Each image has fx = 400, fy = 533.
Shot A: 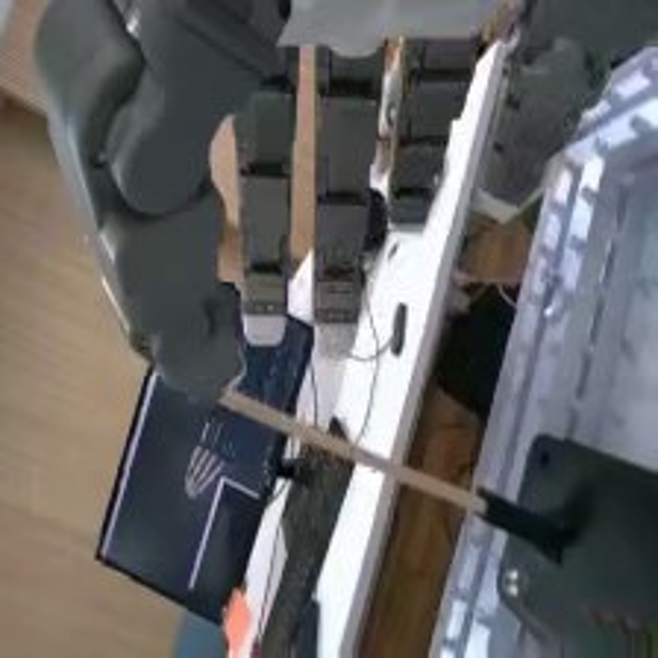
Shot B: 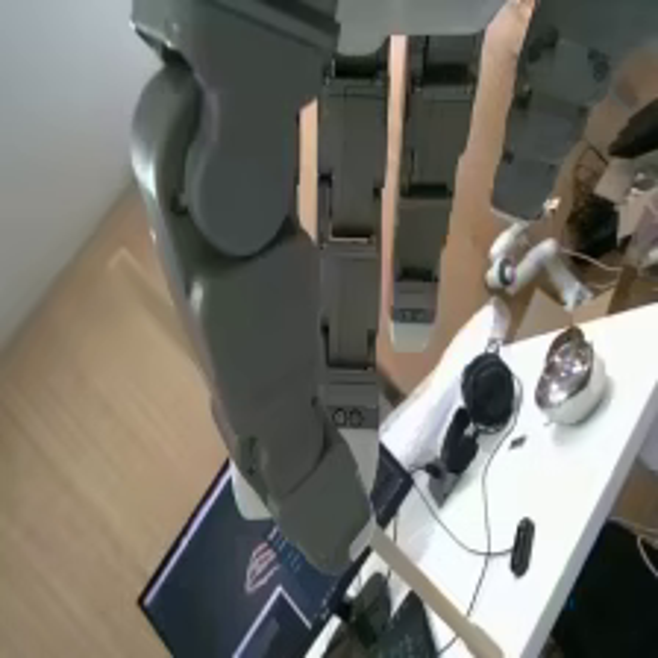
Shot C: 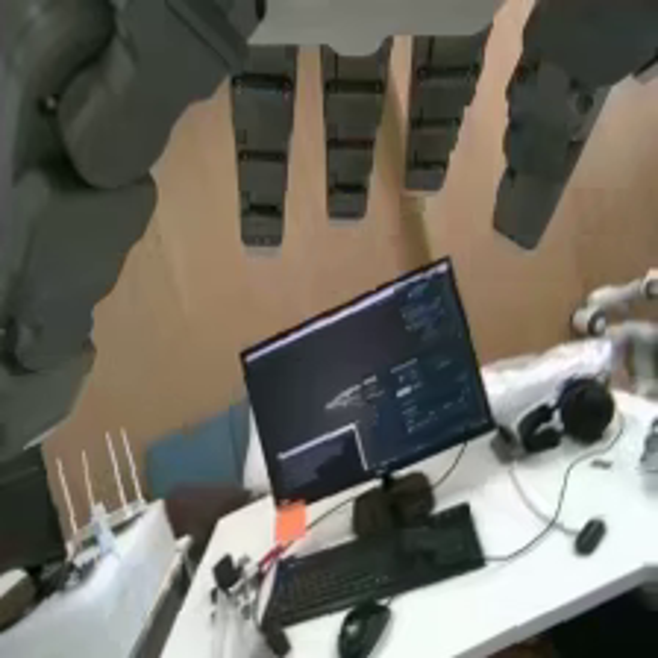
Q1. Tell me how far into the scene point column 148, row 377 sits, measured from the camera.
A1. 2.701m, roughly.

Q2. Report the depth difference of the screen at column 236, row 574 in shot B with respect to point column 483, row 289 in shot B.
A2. Around -1.804m, I think.

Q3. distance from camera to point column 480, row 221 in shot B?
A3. Looks like 2.744m.

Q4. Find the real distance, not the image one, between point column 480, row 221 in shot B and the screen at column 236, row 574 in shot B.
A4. 2.439m or so.

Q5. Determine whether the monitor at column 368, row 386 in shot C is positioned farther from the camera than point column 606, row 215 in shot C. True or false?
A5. false

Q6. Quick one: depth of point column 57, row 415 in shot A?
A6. It's 2.416m away.

